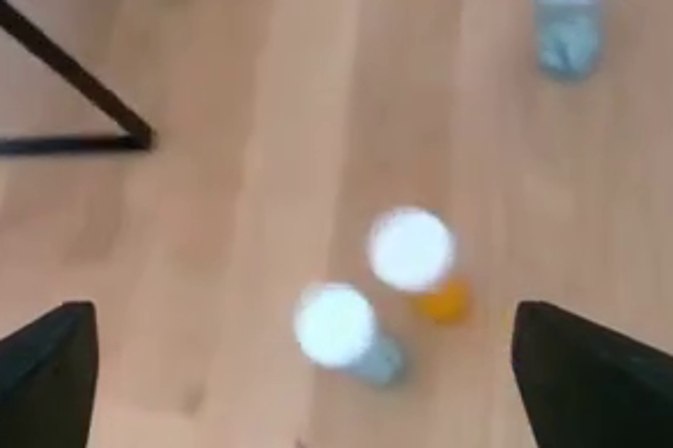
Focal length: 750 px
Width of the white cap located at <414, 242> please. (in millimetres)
27 millimetres
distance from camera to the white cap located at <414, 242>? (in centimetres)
23.6 centimetres
